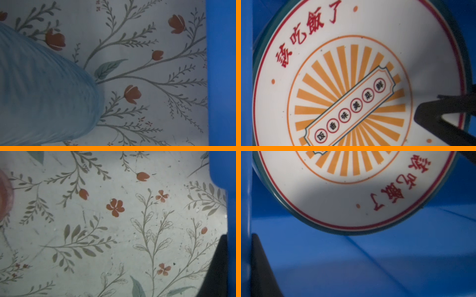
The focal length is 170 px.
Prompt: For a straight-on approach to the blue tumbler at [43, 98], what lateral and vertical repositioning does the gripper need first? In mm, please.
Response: left 118mm; up 68mm

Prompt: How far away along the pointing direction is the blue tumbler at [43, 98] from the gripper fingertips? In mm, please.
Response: 45mm

